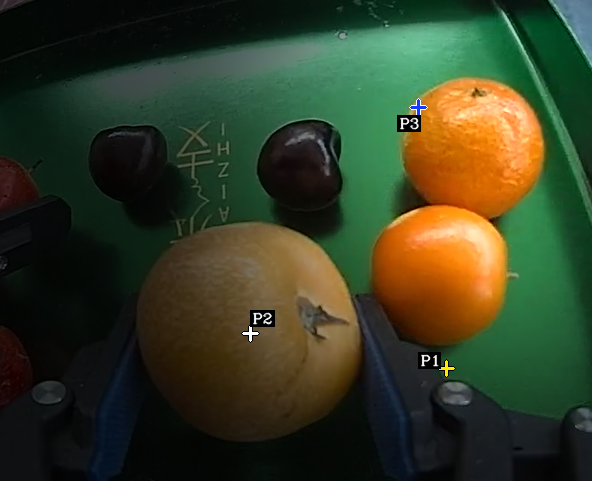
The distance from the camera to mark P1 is 0.13 metres.
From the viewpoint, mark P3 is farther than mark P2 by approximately 0.05 metres.
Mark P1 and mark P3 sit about 0.08 metres from each other.
